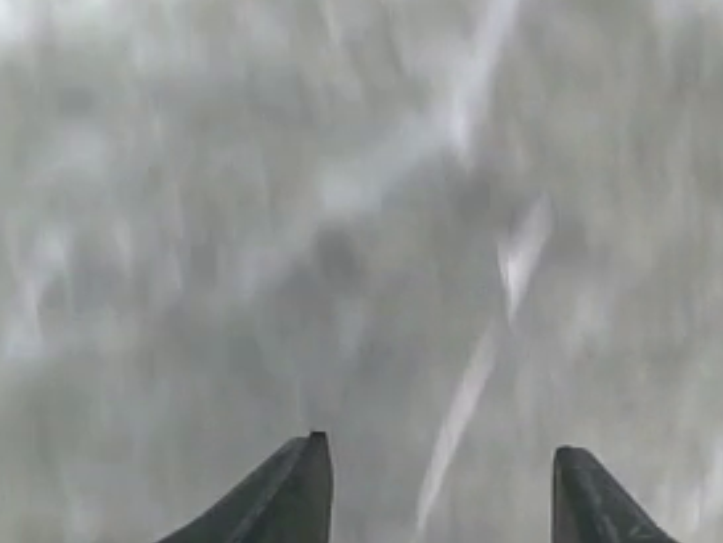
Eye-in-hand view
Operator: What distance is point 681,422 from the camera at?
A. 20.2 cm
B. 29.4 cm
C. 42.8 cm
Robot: B
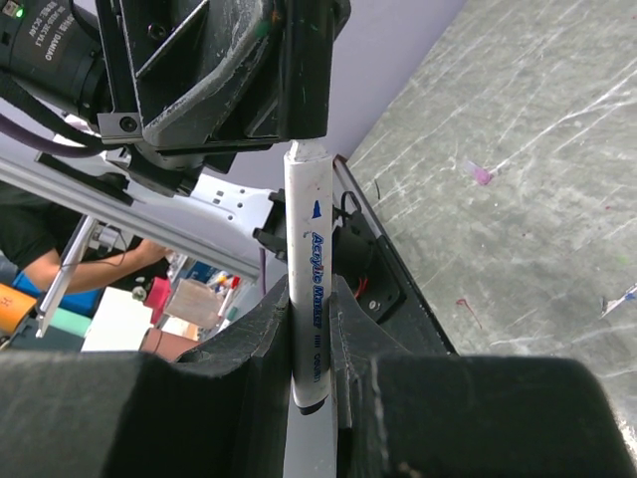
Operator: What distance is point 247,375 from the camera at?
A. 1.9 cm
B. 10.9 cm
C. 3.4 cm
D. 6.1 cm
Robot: D
